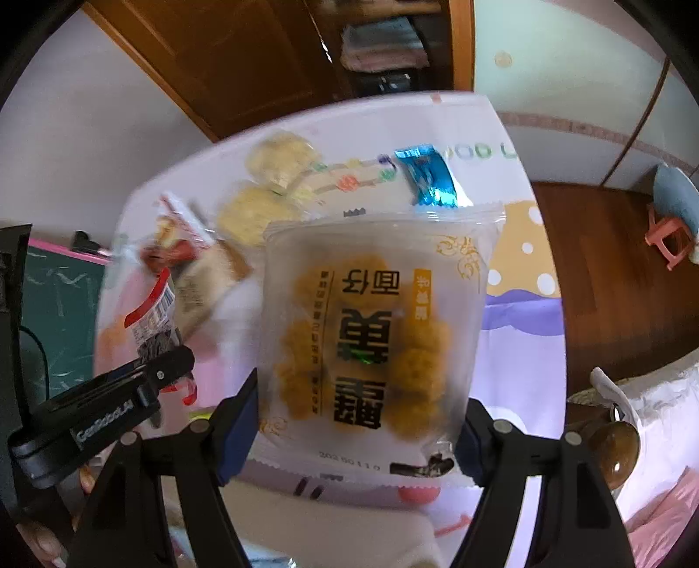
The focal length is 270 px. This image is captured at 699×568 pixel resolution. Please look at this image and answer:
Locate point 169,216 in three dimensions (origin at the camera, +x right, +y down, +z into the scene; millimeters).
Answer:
(-195, -91, 230)

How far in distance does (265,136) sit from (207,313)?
0.790ft

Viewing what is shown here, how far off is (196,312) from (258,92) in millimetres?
1330

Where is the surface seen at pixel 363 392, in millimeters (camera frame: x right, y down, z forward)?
(4, 28, 79)

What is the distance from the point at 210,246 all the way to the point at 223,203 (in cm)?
6.3

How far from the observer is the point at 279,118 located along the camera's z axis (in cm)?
117.1

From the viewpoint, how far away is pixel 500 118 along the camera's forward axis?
57.0 centimetres

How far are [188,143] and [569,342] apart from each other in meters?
2.00

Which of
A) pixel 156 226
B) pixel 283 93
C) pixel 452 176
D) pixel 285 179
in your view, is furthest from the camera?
pixel 283 93

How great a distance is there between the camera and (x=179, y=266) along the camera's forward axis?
25.7cm

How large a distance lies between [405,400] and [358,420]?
1.6 centimetres

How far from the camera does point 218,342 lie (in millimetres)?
238

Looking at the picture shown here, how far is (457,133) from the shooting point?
22.4 cm

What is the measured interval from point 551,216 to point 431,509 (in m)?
1.10

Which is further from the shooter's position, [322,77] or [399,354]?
[322,77]

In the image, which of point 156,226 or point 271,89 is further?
point 271,89

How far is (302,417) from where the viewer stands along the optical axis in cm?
8.4

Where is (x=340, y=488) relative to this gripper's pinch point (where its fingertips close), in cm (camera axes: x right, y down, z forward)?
(-0.9, 11.5, 4.8)

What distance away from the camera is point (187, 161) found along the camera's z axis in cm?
34.5

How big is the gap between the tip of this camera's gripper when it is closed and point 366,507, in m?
0.13

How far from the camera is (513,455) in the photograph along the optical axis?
0.183 feet

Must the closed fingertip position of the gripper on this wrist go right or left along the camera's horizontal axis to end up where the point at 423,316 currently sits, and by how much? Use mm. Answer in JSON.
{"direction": "right", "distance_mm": 21}

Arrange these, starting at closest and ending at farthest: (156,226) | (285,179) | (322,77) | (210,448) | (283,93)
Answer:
(210,448), (285,179), (156,226), (322,77), (283,93)

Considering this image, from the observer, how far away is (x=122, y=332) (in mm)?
296

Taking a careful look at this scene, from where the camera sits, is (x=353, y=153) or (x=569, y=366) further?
(x=569, y=366)

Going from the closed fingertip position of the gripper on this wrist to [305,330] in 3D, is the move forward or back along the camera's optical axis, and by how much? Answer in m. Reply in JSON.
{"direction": "back", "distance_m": 0.041}

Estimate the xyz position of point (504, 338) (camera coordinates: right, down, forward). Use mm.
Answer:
(115, 28, 174)
